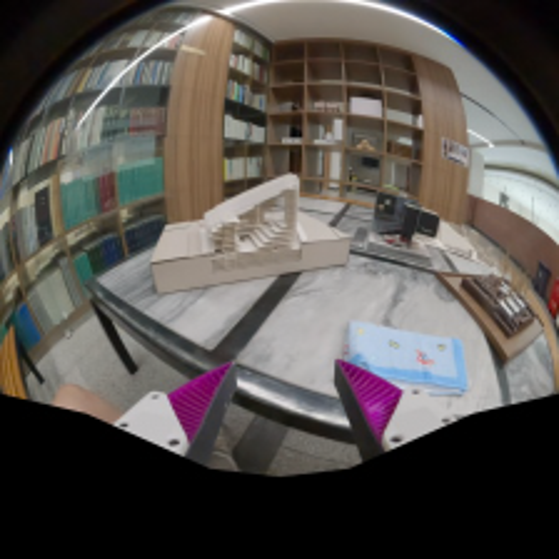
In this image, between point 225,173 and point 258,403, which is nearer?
point 258,403

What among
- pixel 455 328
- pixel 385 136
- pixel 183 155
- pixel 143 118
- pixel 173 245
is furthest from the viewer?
pixel 385 136

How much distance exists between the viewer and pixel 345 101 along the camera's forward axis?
2.15 metres

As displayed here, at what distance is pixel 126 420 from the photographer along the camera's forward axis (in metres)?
0.06

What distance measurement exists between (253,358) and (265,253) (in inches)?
11.07

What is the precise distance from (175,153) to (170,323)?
65.72 inches

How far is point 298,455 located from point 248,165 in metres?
2.88

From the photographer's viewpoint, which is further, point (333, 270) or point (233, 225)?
point (333, 270)

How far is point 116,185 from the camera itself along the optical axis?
41.18 inches

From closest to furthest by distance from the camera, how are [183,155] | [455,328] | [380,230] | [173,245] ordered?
[455,328], [173,245], [380,230], [183,155]

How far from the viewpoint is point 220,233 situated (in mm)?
482

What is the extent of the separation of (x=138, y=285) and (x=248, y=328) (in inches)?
13.86

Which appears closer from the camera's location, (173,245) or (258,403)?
(258,403)

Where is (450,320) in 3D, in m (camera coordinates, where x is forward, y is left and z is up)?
(0.409, -0.424, -0.104)

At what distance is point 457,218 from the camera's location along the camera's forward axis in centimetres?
209.0

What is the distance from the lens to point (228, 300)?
47.4cm

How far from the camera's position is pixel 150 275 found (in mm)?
559

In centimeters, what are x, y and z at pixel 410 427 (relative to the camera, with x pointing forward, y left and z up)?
(6.1, -5.4, -6.2)

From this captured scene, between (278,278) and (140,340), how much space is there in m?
0.37

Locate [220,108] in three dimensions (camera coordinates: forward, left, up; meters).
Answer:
(1.687, 0.617, 1.781)

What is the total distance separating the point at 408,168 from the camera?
14.646 ft

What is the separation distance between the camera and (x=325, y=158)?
5145 millimetres

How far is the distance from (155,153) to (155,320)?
1.53 m
